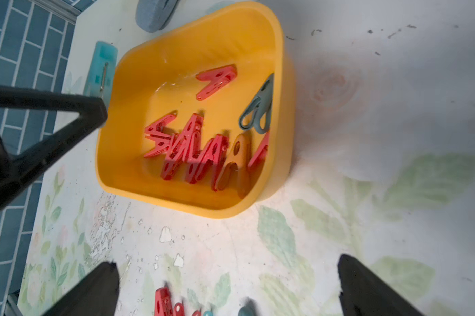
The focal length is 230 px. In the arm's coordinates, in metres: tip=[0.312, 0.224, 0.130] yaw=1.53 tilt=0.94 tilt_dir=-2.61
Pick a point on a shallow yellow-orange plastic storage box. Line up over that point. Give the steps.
Shallow yellow-orange plastic storage box: pixel (237, 35)
Going straight down, the gripper lands at: (310, 239)
Offset right in the picture: about -0.039 m
Offset up in the picture: about 0.175 m
Picture right, in the arm's axes = (cos(yaw), sin(yaw)) = (cos(1.53), sin(1.53)) = (0.041, 0.999)
Picture up, in the arm's axes = (-sin(yaw), cos(yaw)) = (-0.999, 0.041)
Move = offset right * picture right + offset up * picture up = -0.039 * (0.041, 0.999) + 0.175 * (-0.999, 0.041) = (-0.176, -0.032) m
Target = tip + move = (0.312, 0.224) + (-0.176, -0.032) = (0.136, 0.192) m
Distance to move = sqrt((-0.176)^2 + (-0.032)^2) = 0.179 m
Already lined up (within 0.02 m)? 0.179 >= 0.02, so no
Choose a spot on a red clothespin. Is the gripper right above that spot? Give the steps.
Red clothespin: pixel (219, 76)
Going straight down, the gripper lands at: (310, 239)
Offset right in the picture: about -0.081 m
Offset up in the picture: about 0.159 m
Picture right, in the arm's axes = (cos(yaw), sin(yaw)) = (cos(1.53), sin(1.53)) = (0.041, 0.999)
Picture up, in the arm's axes = (-sin(yaw), cos(yaw)) = (-0.999, 0.041)
Move = offset right * picture right + offset up * picture up = -0.081 * (0.041, 0.999) + 0.159 * (-0.999, 0.041) = (-0.162, -0.074) m
Target = tip + move = (0.312, 0.224) + (-0.162, -0.074) = (0.150, 0.150) m
Distance to move = sqrt((-0.162)^2 + (-0.074)^2) = 0.178 m
Lined up (within 0.02 m)? 0.178 >= 0.02, so no
